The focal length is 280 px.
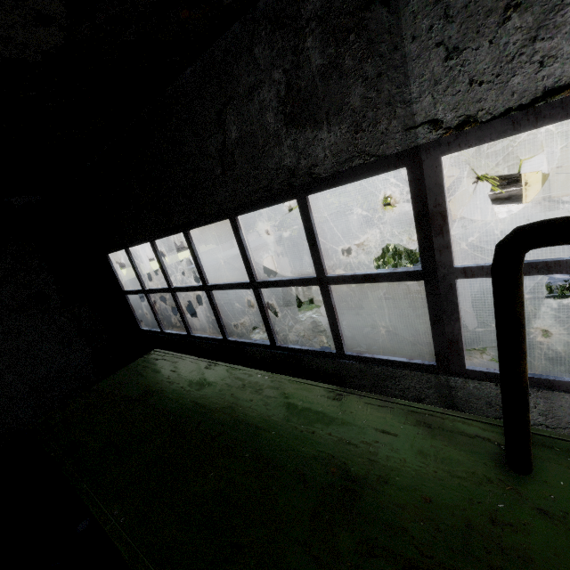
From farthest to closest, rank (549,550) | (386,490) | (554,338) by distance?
(554,338) → (386,490) → (549,550)

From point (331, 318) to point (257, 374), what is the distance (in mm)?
1254

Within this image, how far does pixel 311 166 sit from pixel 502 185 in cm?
3530

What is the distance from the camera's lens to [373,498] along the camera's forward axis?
6.17ft

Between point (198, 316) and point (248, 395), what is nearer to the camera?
point (248, 395)

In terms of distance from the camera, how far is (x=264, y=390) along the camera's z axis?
131 inches

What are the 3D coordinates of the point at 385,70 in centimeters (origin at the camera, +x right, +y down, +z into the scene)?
(88, -188, 250)

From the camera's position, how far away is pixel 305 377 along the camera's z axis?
4742mm

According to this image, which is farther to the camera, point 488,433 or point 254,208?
point 254,208

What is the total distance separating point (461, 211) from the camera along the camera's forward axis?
20953mm

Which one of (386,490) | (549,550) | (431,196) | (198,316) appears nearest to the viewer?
(549,550)

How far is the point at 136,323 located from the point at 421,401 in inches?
300

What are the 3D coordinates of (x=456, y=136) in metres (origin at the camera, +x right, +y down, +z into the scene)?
(1.46, -1.26, 2.43)

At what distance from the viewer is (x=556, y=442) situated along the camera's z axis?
189cm

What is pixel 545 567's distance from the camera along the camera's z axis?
1.37 metres

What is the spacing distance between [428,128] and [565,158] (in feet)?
75.6

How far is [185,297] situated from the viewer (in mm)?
14703

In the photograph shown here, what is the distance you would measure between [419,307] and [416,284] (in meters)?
2.96

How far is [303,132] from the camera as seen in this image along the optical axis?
3.14 metres

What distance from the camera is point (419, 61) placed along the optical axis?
235 cm

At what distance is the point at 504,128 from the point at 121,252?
90.7 meters

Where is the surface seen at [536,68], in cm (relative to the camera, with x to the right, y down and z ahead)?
(176, -152, 199)
